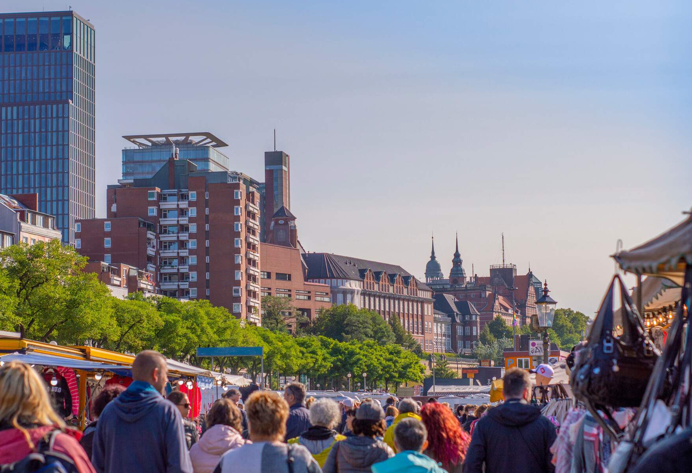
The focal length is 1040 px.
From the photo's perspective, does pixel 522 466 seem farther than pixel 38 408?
Yes

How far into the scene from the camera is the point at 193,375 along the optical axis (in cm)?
2417

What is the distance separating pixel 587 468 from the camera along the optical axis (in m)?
6.73

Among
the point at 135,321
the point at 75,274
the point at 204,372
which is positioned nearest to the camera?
the point at 204,372

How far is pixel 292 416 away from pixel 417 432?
191 inches

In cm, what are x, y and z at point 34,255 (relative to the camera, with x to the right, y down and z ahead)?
(-1617, 100, 5423)

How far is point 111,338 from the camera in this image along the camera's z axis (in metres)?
64.7

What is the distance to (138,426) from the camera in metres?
7.04

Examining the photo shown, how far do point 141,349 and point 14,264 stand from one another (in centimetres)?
2083

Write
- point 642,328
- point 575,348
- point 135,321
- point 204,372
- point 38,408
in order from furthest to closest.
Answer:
point 135,321 > point 204,372 > point 575,348 > point 642,328 > point 38,408

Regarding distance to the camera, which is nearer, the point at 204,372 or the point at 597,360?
the point at 597,360

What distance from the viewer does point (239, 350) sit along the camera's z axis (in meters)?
42.3

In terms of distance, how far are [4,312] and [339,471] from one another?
46.3 meters

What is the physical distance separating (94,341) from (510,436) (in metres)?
66.2

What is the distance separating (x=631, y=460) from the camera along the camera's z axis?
4.77 m

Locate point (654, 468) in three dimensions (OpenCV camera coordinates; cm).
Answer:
(100, 75, 339)

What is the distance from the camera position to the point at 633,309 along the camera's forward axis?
6018 mm

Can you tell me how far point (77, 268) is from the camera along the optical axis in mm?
57478

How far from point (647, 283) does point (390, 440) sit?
3.17 meters

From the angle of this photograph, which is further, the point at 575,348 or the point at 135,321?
the point at 135,321

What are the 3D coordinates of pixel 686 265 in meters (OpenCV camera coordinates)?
(1.64, 0.14, 5.03)

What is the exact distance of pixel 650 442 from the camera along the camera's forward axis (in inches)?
187

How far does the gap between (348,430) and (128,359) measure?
363 inches
